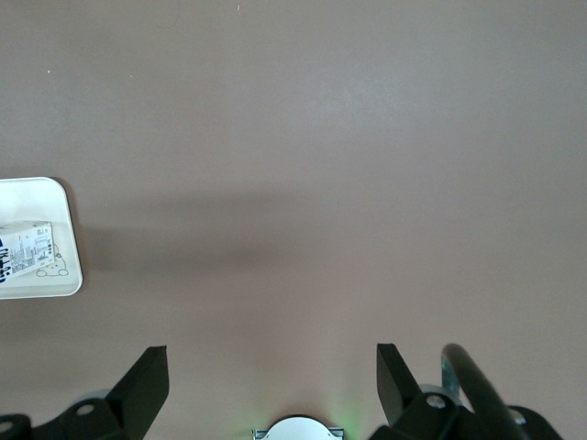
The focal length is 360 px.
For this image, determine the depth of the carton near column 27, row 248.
57.3 centimeters from the camera.
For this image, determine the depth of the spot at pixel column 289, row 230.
62.6 centimeters from the camera.
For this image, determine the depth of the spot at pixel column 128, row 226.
63.0 centimeters from the camera.
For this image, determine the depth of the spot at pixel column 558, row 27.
54.5 centimeters from the camera.
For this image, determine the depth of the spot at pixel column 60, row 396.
71.5 centimeters from the camera.
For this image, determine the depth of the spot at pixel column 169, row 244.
63.5 centimeters from the camera.
